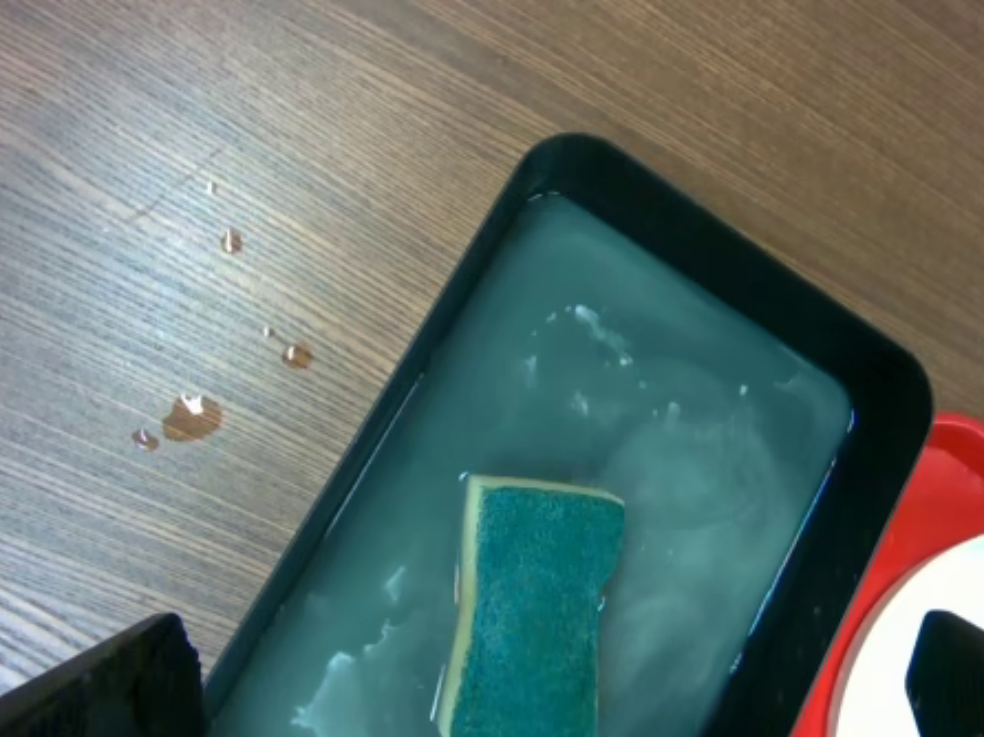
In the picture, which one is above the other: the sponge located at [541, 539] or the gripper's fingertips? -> The sponge located at [541, 539]
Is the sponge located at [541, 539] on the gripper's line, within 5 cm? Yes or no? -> No
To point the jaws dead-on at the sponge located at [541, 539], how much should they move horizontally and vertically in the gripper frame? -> Left by 0.4 cm, down by 8.1 cm
